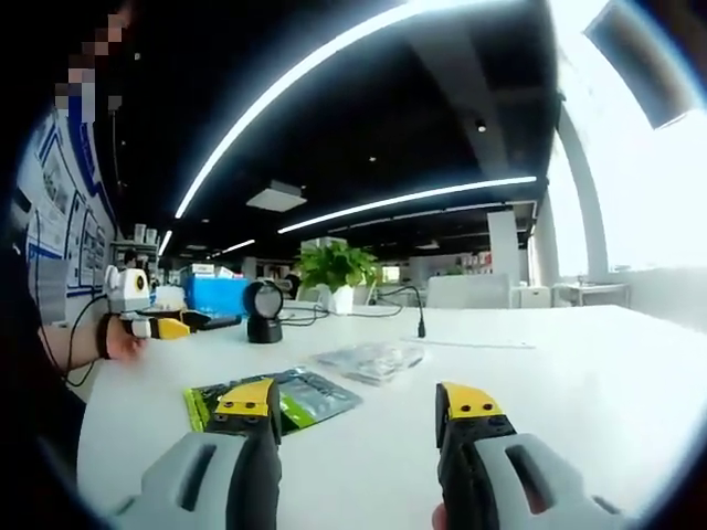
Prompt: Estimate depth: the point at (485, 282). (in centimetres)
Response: About 101.8 centimetres.

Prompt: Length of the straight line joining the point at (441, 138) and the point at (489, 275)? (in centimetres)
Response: Roughly 238.7 centimetres in a straight line.

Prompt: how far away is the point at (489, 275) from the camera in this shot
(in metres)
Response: The depth is 1.013 metres.

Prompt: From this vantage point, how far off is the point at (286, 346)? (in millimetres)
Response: Maybe 442 millimetres.

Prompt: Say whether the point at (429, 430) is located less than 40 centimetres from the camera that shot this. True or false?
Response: True.

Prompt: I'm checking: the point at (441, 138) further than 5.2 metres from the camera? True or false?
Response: False.

